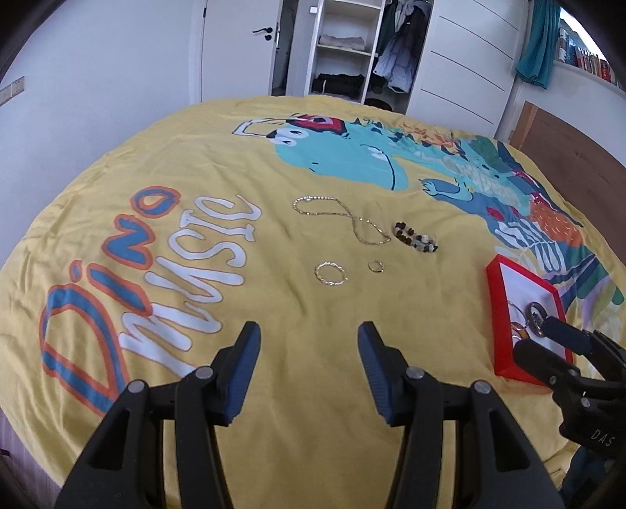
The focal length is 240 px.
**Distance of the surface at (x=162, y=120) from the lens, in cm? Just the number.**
70.7

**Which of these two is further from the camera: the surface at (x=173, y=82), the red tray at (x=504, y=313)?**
surface at (x=173, y=82)

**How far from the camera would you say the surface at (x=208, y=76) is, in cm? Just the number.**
150.4

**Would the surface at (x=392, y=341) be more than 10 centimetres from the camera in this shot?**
yes

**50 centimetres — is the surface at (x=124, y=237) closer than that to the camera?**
yes

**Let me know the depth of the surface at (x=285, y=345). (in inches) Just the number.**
8.8

